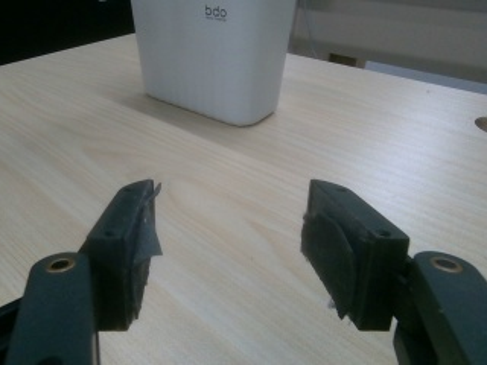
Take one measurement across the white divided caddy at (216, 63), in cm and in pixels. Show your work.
Physical size ≈ 13.9 cm
Edges: (142, 63), (283, 63)
Size in pixels = 283 - 142 = 141 px
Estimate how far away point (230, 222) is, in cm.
20.6
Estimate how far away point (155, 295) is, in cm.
16.6
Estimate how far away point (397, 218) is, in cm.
20.7
